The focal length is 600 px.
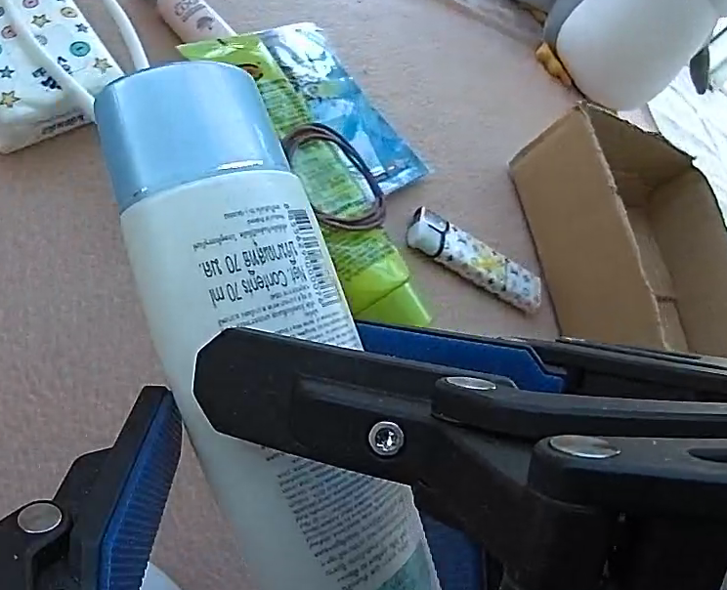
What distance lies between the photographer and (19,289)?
0.18 m

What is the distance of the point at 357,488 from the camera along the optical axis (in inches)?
4.42

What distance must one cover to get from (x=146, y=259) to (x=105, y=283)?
9.7 cm

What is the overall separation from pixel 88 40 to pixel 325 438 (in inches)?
7.56

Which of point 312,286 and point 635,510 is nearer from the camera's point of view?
point 635,510

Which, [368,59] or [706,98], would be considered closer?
[368,59]

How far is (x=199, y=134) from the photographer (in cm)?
11.3

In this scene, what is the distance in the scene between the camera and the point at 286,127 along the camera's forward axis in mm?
245

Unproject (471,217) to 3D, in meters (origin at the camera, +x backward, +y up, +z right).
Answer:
(-0.321, 0.041, 0.059)

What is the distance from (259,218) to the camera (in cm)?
11.5

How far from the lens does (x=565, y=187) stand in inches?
12.50

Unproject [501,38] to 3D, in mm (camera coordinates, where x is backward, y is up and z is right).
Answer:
(-451, 206, 117)

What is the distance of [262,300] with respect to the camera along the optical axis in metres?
0.11

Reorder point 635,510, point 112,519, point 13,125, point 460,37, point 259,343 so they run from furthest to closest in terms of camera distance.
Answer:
point 460,37 → point 13,125 → point 259,343 → point 112,519 → point 635,510

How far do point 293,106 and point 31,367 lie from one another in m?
0.15

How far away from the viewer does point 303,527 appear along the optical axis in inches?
4.21

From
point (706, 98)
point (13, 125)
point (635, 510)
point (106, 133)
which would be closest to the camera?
point (635, 510)

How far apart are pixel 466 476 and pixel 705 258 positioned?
414mm

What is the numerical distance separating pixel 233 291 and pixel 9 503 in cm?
11.0

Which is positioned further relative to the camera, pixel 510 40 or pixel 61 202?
pixel 510 40

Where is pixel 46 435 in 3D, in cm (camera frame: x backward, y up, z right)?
(-16.4, -4.5, -9.6)

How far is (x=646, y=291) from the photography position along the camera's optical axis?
269 mm

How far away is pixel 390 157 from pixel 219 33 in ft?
0.34
